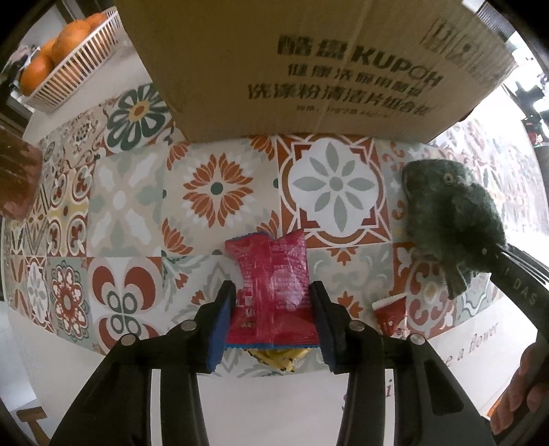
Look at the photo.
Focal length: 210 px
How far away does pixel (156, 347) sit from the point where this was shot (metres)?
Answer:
Maybe 0.062 metres.
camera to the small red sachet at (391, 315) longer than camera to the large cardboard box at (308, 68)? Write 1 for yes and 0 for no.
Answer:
1
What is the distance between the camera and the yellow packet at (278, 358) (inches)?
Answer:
Depth: 4.5 inches.
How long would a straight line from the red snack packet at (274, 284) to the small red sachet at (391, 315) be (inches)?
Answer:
About 3.9 inches.
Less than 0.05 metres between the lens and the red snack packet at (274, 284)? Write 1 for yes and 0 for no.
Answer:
0
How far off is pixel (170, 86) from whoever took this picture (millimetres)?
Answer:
Close to 85 millimetres.
